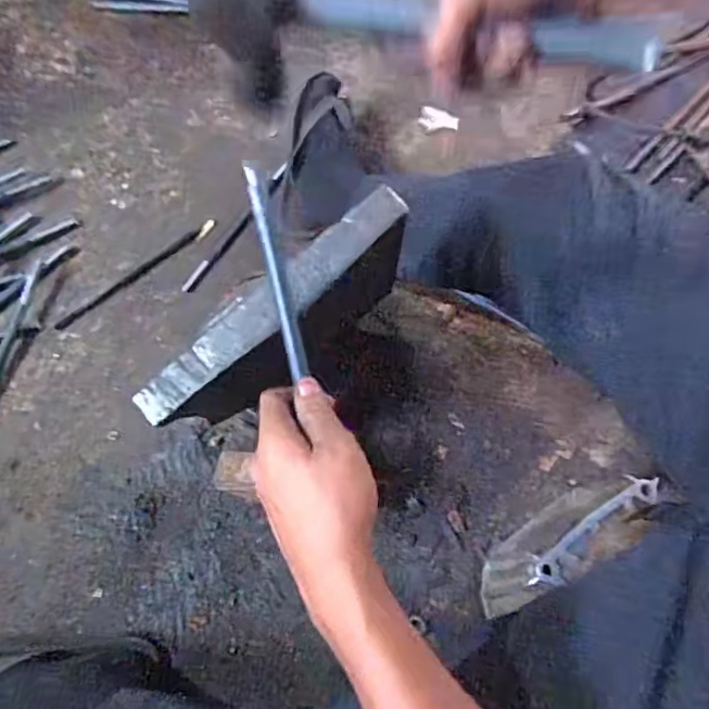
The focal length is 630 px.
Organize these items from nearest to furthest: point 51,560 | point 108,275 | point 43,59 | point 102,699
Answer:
point 102,699, point 51,560, point 108,275, point 43,59

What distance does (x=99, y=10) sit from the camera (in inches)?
46.99

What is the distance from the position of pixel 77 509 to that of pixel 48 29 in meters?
0.911

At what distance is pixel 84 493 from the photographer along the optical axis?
80.8 centimetres

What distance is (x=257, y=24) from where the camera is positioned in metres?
1.201

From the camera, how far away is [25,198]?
99.6 centimetres

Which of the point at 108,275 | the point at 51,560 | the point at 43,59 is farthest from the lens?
the point at 43,59

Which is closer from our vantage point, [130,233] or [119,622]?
[119,622]

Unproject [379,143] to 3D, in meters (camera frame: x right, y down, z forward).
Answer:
(0.038, -0.337, 1.039)

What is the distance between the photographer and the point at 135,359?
2.942 ft

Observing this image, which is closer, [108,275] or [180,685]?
[180,685]

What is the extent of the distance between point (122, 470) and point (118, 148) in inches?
22.39

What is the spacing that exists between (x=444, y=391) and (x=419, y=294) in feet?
0.496

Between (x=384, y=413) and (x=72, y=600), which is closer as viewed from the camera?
(x=72, y=600)

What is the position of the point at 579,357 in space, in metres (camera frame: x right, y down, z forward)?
(0.326, 0.006, 0.941)

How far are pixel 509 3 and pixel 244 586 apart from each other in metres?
0.692

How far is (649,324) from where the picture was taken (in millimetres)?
934

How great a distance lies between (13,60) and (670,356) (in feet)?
3.979

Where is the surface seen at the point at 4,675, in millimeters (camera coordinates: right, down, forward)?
(-398, 366, 665)

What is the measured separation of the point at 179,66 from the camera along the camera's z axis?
1.154 meters

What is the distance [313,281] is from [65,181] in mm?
671

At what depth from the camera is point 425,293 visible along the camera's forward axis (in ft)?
3.162

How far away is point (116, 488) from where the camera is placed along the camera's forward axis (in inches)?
32.01
